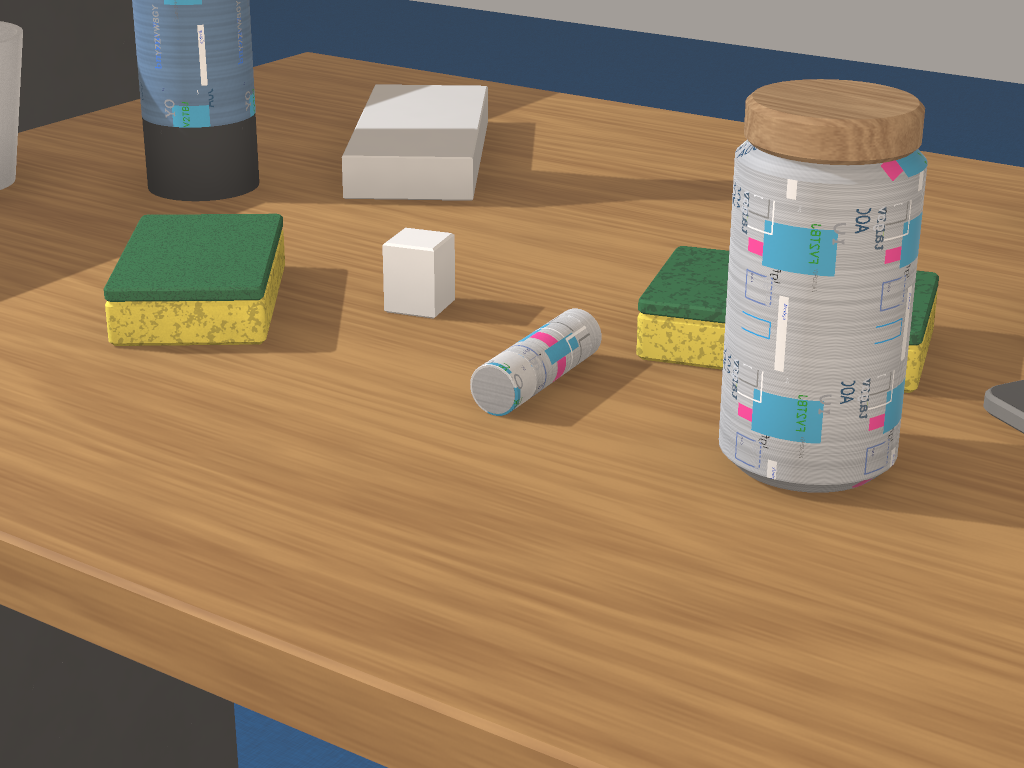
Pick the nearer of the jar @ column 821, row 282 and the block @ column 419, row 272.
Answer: the jar
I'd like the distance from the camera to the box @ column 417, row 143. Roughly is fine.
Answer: 93cm
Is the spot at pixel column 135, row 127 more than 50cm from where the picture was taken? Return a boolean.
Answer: true
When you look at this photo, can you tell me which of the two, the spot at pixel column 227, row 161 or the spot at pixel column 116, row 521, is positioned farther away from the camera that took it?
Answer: the spot at pixel column 227, row 161
